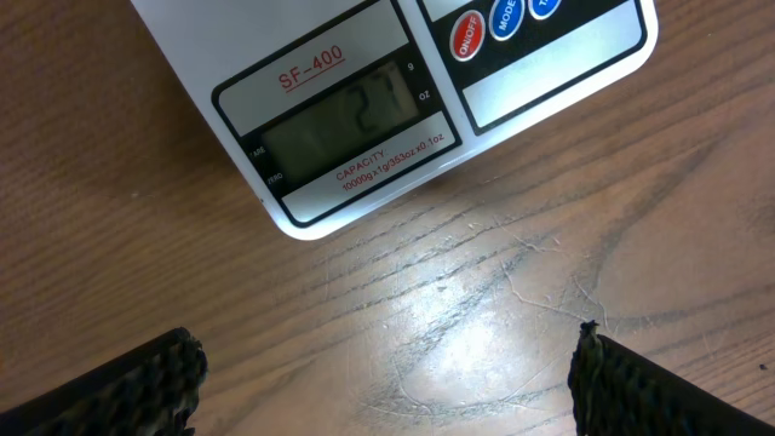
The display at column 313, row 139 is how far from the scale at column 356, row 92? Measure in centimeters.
2.2 cm.
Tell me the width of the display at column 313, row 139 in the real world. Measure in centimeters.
2.1 cm.
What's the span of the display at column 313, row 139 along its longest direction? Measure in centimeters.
5.2 cm.
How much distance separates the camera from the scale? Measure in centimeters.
13.2 cm.
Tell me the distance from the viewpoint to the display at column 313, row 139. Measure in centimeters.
13.6 cm.
